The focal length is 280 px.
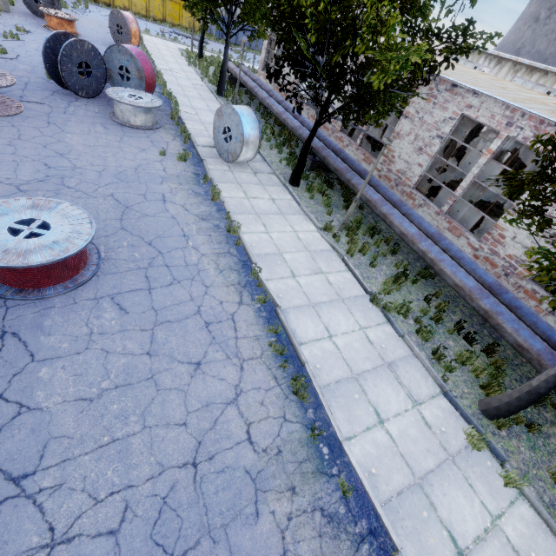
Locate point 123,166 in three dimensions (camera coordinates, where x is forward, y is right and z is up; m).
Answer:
(9.23, -5.12, 3.71)

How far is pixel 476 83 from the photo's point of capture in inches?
429

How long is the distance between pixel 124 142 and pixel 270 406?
10.7 metres

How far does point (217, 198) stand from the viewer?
9.24 meters

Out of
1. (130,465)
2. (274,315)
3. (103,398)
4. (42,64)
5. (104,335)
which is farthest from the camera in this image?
(42,64)

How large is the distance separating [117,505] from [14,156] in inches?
375

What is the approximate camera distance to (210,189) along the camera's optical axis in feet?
31.6

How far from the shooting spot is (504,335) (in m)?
7.08

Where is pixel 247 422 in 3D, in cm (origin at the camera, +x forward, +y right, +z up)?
(474, -53, -247)

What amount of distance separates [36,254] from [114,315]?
1641mm

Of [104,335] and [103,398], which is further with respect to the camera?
[104,335]

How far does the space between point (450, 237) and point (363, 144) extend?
808 cm

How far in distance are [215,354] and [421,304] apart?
6460 mm

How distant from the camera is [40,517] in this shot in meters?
3.34

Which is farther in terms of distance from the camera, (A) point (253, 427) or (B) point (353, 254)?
(B) point (353, 254)

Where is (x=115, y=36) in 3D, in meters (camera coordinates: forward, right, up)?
(19.69, -11.54, 17.07)

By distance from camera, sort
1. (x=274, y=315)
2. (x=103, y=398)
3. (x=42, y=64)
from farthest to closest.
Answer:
(x=42, y=64)
(x=274, y=315)
(x=103, y=398)

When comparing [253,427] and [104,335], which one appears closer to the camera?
[253,427]

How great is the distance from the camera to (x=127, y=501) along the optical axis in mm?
3648

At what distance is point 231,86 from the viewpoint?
2062 cm

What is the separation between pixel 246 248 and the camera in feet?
25.7

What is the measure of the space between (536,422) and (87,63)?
19416mm

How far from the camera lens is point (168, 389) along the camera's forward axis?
4.76 meters
